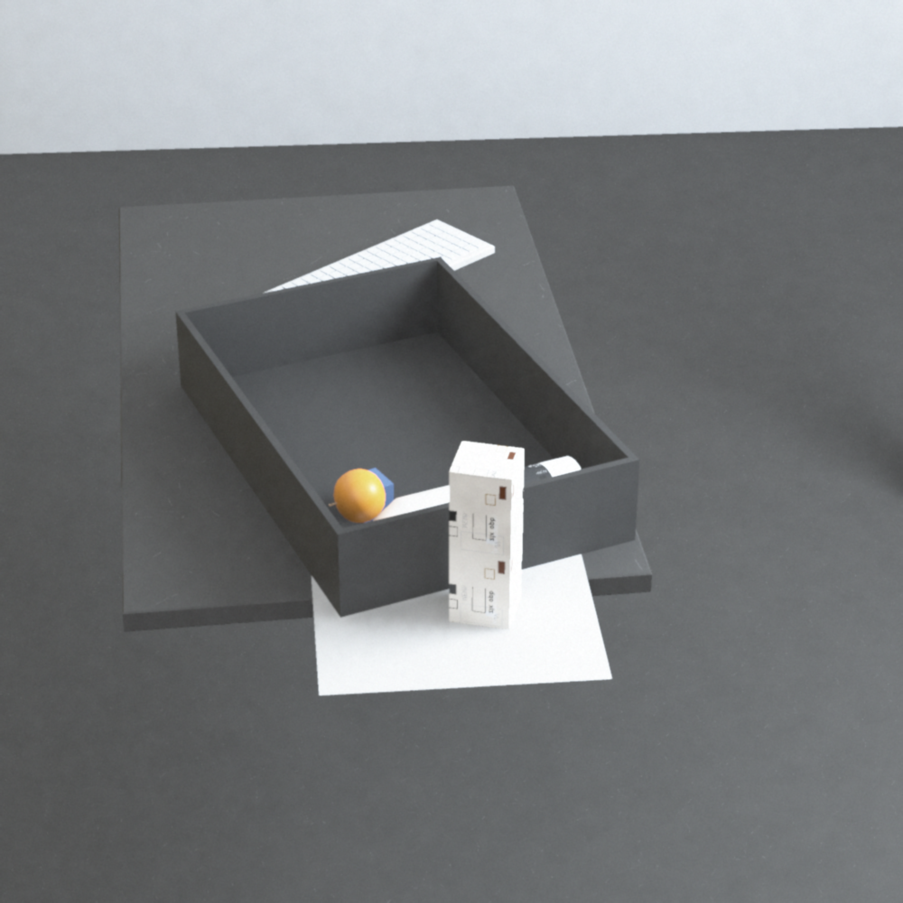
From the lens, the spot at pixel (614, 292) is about 4.83m away.
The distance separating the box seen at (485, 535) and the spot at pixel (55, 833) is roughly 1.10m.
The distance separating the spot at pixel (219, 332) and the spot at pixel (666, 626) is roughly 1.08m.
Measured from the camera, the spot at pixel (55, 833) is 3.36m away.
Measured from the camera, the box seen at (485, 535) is 2.59m away.
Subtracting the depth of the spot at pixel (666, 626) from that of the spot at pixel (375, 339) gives -0.57m.
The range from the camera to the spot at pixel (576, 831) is 3.37m.
